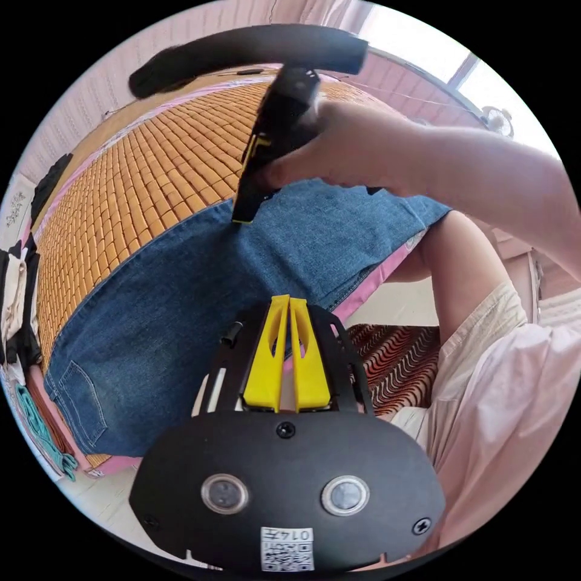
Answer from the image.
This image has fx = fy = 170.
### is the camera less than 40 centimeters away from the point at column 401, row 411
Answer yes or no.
yes

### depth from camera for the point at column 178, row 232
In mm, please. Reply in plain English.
The point at column 178, row 232 has a depth from the camera of 196 millimeters.

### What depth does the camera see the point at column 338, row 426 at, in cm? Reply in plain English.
The distance from the camera to the point at column 338, row 426 is 4.6 centimeters.

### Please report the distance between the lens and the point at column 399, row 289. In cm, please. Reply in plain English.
The point at column 399, row 289 has a depth from the camera of 94.1 centimeters.

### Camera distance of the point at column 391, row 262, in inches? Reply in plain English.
The distance from the camera to the point at column 391, row 262 is 11.3 inches.

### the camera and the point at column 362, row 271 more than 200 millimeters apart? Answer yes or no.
yes

